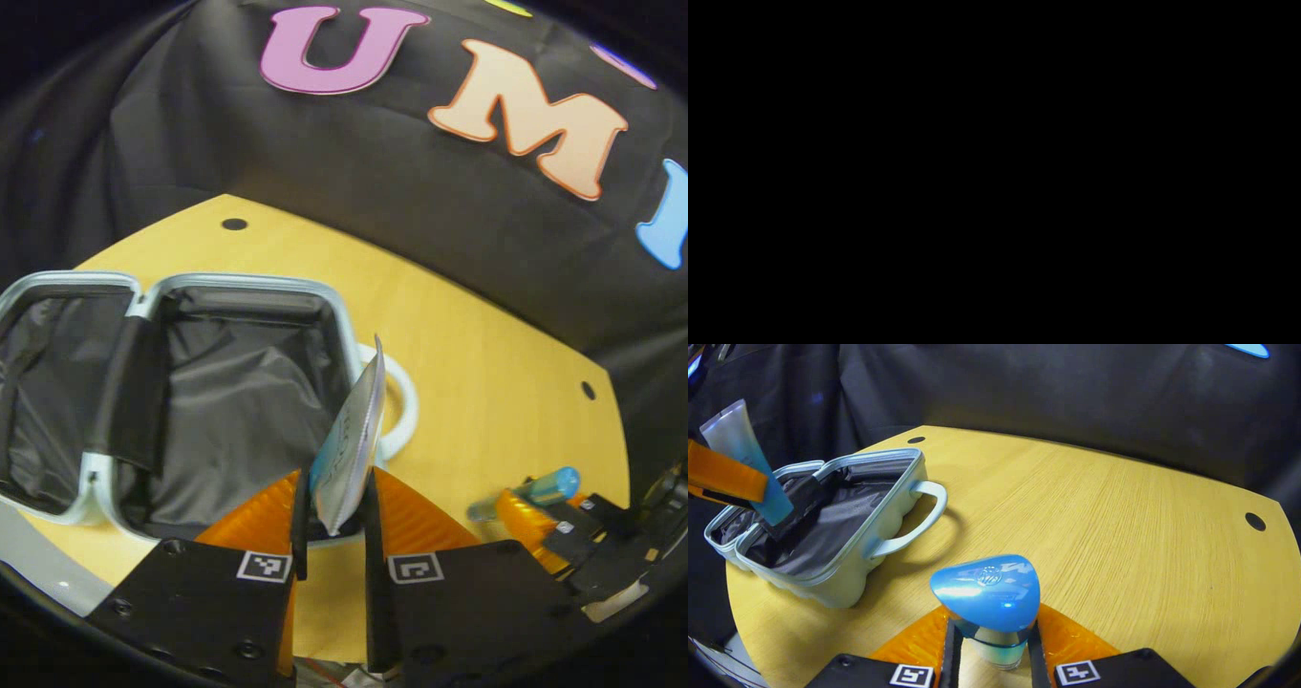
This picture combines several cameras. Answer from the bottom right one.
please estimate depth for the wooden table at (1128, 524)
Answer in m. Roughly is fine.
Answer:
~0.30 metres
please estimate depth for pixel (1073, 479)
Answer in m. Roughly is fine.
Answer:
~0.41 metres
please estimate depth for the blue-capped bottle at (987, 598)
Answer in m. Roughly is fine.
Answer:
~0.09 metres
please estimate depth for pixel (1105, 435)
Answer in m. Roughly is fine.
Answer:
~0.48 metres
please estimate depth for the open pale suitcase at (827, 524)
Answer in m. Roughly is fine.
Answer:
~0.33 metres
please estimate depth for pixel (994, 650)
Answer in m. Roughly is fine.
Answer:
~0.11 metres
